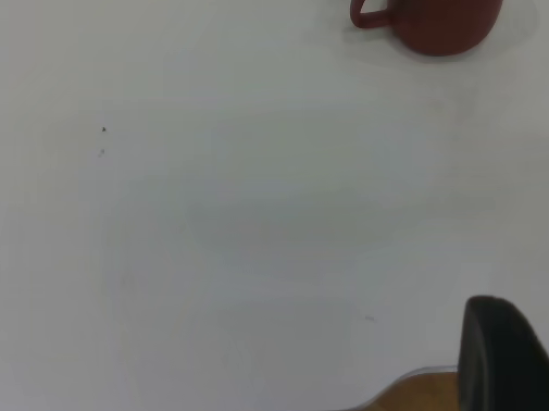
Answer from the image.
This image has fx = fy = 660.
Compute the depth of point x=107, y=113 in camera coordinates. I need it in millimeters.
578 mm
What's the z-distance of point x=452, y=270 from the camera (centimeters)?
50.0 cm
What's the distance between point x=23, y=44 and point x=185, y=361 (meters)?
0.332 m
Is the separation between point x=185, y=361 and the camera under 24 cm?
no
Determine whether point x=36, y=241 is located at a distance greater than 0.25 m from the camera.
yes
